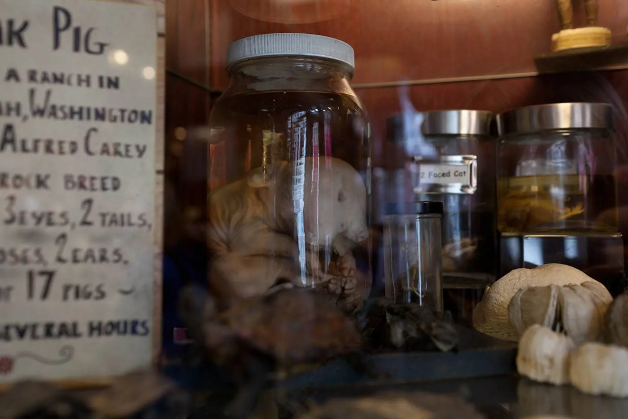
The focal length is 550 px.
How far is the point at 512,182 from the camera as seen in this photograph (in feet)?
2.56

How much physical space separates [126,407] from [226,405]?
6 cm

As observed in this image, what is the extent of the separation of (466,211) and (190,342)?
53cm

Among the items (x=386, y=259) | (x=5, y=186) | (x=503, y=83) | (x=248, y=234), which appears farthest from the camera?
(x=503, y=83)

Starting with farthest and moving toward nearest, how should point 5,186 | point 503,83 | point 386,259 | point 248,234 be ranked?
1. point 503,83
2. point 386,259
3. point 248,234
4. point 5,186

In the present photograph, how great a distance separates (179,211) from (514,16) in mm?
578

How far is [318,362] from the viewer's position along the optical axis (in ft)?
1.26

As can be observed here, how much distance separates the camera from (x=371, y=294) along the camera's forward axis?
62cm

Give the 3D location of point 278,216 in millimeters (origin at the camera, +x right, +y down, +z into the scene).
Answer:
(-35, 7, 544)

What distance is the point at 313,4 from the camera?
811 mm

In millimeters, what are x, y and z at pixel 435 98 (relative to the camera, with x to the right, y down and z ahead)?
(194, -177, 872)

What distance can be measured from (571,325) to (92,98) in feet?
1.31

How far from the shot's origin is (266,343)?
13.7 inches

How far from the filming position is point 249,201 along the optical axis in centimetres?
55

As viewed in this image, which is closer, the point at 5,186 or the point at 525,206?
the point at 5,186

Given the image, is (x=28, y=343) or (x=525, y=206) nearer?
(x=28, y=343)

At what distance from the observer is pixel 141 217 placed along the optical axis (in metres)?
0.39

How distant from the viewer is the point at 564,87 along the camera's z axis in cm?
82

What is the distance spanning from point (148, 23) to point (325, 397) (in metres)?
0.29

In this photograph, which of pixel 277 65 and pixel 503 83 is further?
pixel 503 83

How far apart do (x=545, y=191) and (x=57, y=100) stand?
1.98 feet

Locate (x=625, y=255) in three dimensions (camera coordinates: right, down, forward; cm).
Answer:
(40, 6, 69)

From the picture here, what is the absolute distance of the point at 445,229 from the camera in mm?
774
